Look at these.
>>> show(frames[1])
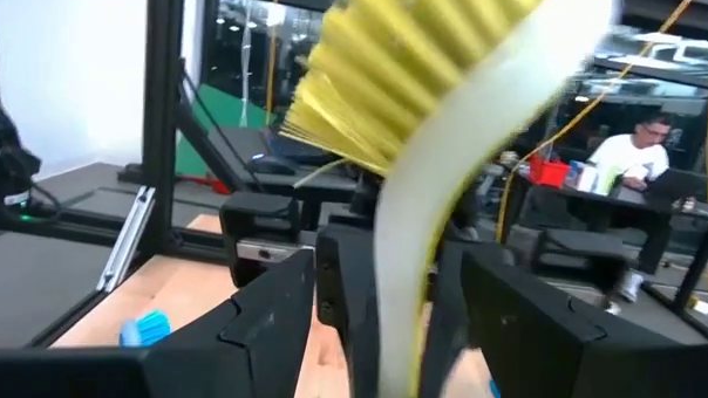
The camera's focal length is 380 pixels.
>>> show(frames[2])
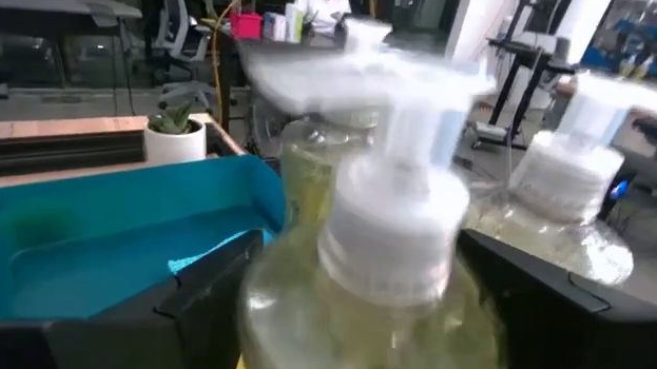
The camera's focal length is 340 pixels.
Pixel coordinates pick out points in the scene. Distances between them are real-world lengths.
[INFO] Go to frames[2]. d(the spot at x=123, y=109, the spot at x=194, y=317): 3.12 m
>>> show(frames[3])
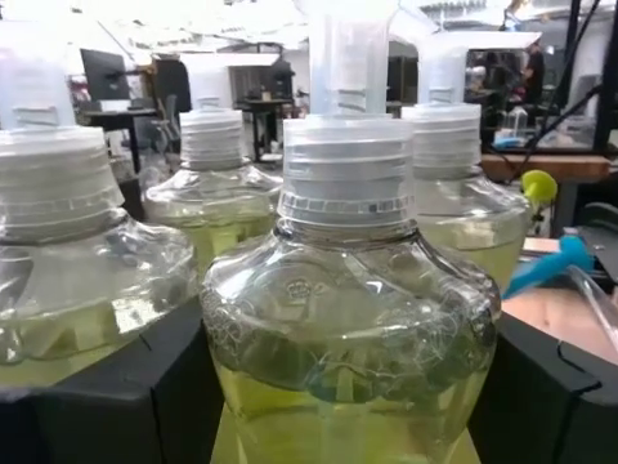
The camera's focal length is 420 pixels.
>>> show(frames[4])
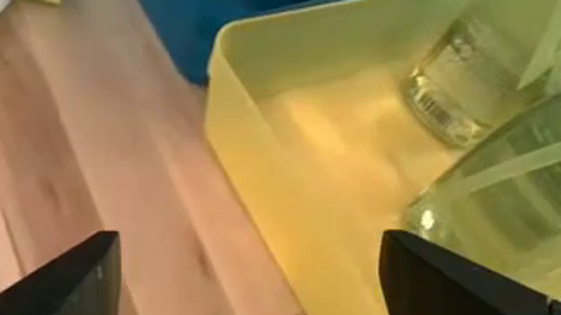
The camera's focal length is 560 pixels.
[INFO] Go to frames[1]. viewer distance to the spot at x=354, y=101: 0.09 m
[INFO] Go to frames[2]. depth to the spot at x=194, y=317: 0.06 m
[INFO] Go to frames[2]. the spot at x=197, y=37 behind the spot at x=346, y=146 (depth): 2.44 m
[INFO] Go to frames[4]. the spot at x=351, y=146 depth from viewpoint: 0.35 m
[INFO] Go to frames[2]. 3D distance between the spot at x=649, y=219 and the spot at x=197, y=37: 3.55 m
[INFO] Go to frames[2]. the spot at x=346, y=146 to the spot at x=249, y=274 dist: 0.08 m
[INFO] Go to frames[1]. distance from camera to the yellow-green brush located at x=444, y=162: 0.09 m
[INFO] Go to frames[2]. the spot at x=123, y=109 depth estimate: 2.68 m
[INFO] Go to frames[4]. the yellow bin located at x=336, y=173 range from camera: 0.34 m
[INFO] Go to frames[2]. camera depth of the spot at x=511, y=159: 3.05 m
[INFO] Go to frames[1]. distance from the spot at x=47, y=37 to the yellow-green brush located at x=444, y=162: 3.57 m
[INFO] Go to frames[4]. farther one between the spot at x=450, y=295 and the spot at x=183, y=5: The spot at x=183, y=5
